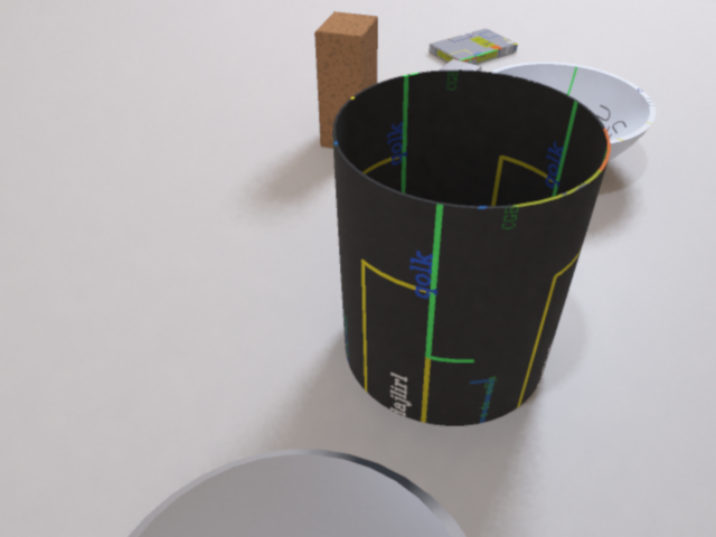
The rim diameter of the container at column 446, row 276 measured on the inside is 0.094m.
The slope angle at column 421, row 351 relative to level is 89 deg.
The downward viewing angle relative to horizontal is 41 deg.
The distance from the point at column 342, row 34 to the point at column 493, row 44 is 0.207m.
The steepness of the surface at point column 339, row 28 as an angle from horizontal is 1 deg.
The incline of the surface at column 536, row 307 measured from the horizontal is 89 deg.
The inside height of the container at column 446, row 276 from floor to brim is 0.109m.
